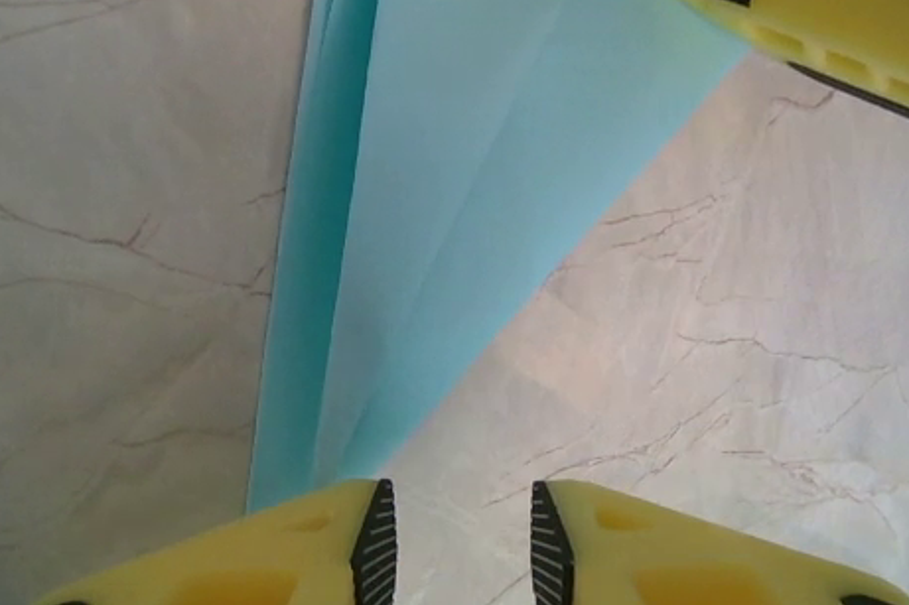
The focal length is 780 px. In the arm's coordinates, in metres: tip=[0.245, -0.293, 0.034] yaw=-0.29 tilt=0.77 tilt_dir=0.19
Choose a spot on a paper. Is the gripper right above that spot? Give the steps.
Paper: pixel (531, 69)
Going straight down, the gripper lands at: (378, 470)
Offset right in the picture ≈ 0.027 m
Offset up in the picture ≈ 0.055 m
Picture right, in the arm's axes = (cos(yaw), sin(yaw)) = (cos(-0.29), sin(-0.29)) = (0.958, -0.286)
Picture up, in the arm's axes = (-sin(yaw), cos(yaw)) = (0.286, 0.958)
Move = offset right * picture right + offset up * picture up = 0.027 * (0.958, -0.286) + 0.055 * (0.286, 0.958) = (0.042, 0.045) m
New position = tip + move = (0.245, -0.293) + (0.042, 0.045) = (0.287, -0.248) m
Distance to move = sqrt(0.042^2 + 0.045^2) = 0.062 m
Lined up (within 0.02 m)? 0.062 >= 0.02, so no
